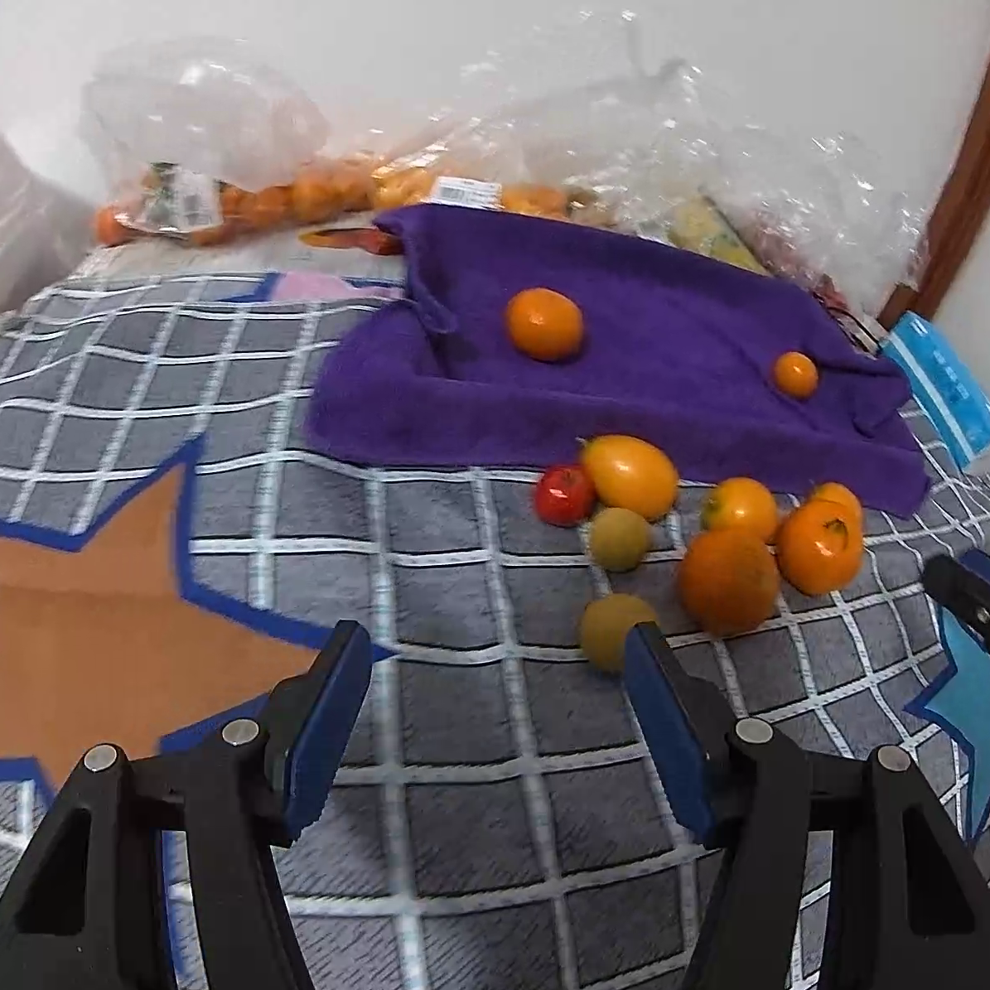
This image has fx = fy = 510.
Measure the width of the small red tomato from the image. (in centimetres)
To fit around the small red tomato, the fingers should spread 2.4 centimetres.
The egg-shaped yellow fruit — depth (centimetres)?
The picture puts the egg-shaped yellow fruit at a depth of 19.5 centimetres.
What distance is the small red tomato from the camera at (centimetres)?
The camera is separated from the small red tomato by 19.3 centimetres.
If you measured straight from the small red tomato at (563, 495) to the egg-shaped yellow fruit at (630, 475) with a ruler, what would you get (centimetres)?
Between the small red tomato and the egg-shaped yellow fruit, the distance is 2.8 centimetres.
